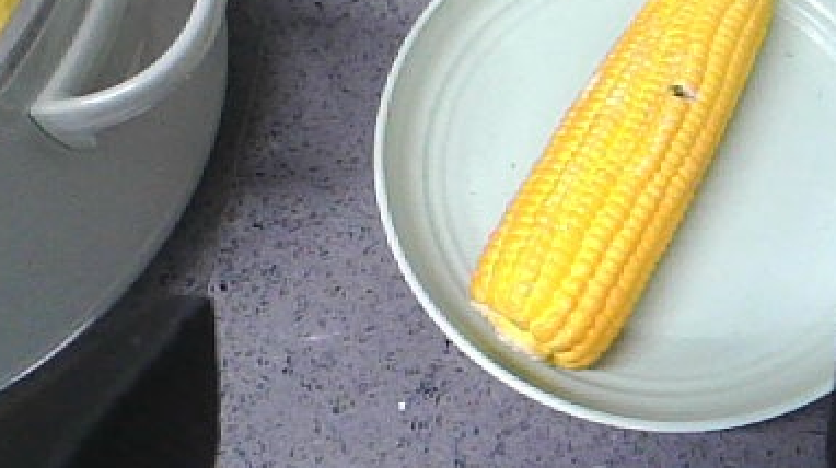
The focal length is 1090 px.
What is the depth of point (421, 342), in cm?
36.9
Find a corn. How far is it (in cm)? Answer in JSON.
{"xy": [572, 252], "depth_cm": 32.7}
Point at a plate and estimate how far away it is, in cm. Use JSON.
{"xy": [826, 208], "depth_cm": 37.0}
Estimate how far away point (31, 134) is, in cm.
28.2
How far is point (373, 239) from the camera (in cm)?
38.7
